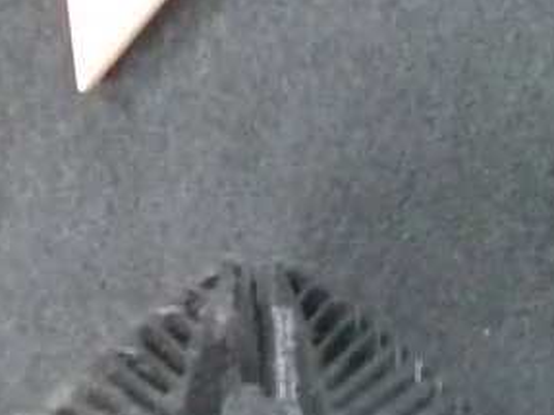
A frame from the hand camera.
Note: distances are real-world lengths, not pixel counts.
What's the straight distance from the point at x=24, y=209 over to the point at x=533, y=184?
0.079 meters.
How far from the camera would you say the point at x=161, y=165 is?
0.135 meters.
camera to the point at x=207, y=172 distance pls
0.136 meters.
What distance is the point at x=24, y=209 from the camera at?
0.137 meters.
camera to the point at x=325, y=72 distance pls
0.132 meters.
Looking at this photo, what's the depth of the point at x=4, y=26?
0.132 meters.
Need depth of the point at x=267, y=136 from the camera.
0.134 meters.
